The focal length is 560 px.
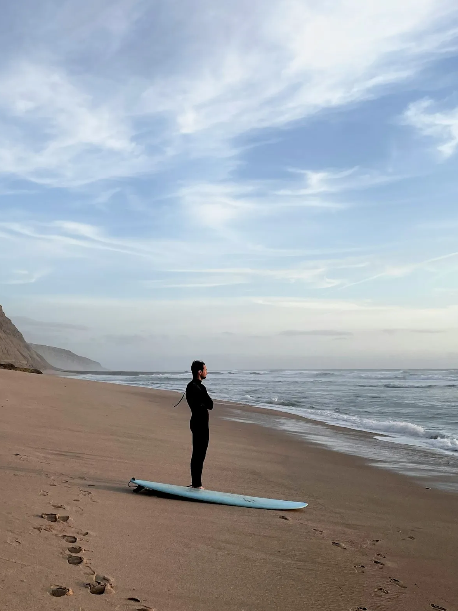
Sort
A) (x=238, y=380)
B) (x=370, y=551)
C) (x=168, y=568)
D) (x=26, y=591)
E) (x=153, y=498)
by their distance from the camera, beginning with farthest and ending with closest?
1. (x=238, y=380)
2. (x=153, y=498)
3. (x=370, y=551)
4. (x=168, y=568)
5. (x=26, y=591)

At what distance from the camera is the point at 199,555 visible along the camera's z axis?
431cm

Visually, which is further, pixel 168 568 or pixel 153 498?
pixel 153 498

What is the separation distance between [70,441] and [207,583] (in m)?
5.51

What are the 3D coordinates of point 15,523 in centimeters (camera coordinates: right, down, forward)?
(-168, 173, 421)

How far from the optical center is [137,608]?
126 inches

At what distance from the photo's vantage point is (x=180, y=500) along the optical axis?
611cm

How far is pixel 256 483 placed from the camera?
778 centimetres

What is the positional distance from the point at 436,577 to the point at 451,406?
2131cm

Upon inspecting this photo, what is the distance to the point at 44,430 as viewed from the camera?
9141 mm

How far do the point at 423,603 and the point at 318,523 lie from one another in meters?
1.93

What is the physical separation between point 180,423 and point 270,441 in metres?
2.92

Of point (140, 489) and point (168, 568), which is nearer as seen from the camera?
point (168, 568)

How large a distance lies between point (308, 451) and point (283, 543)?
6.45m

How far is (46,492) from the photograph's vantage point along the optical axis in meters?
5.32

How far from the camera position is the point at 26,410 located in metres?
11.2

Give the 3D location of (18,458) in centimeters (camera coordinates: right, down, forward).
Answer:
(-259, 189, 662)

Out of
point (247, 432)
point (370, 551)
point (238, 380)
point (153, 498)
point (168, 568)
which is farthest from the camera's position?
point (238, 380)

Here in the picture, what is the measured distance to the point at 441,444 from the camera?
534 inches

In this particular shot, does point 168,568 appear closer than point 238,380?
Yes

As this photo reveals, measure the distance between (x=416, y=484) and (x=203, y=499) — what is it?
3.91 meters

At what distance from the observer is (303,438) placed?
13.4 meters

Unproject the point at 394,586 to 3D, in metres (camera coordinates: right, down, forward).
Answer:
(1.24, 2.12, 4.20)
